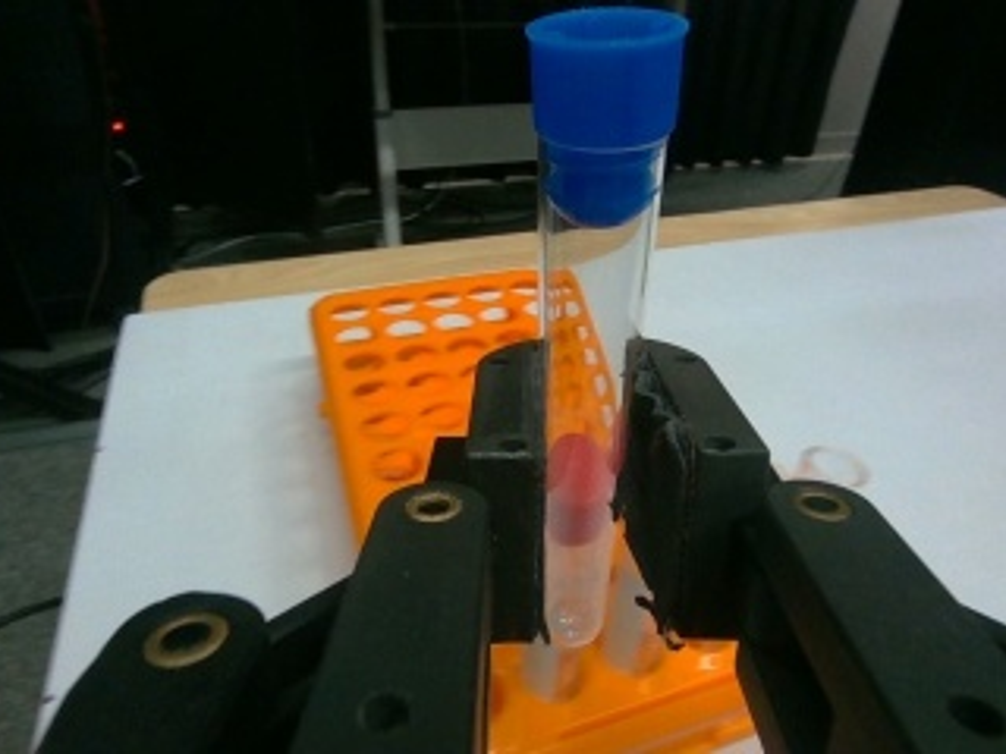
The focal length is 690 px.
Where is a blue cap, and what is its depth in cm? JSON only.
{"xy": [608, 51], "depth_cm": 5.8}
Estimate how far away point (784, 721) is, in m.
0.068
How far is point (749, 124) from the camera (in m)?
2.496
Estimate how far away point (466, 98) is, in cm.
195.9
